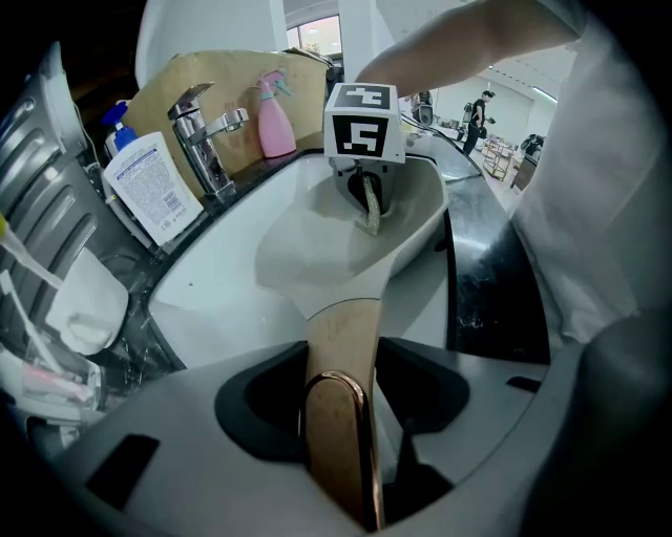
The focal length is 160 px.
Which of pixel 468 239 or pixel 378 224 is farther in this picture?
pixel 378 224

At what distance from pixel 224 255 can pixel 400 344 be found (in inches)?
10.77

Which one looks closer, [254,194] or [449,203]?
[449,203]

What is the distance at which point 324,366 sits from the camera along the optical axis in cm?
7.7

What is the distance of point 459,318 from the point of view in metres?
0.083

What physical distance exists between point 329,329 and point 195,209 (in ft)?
0.870

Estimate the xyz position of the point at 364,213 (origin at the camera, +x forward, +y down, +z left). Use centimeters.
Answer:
(28.6, -9.7, -5.0)

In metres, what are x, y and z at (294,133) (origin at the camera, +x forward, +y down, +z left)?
(0.406, -0.416, 0.136)

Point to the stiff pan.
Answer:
[315, 246]

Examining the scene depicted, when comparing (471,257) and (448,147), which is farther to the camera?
(448,147)

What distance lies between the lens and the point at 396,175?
0.222m

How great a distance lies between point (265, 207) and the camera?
0.280 m

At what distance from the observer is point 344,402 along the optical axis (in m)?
0.061

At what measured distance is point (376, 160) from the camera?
0.194 metres

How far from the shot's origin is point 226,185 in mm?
240

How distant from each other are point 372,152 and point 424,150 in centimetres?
26.1

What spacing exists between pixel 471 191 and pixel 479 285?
167 millimetres

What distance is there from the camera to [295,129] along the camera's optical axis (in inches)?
15.82
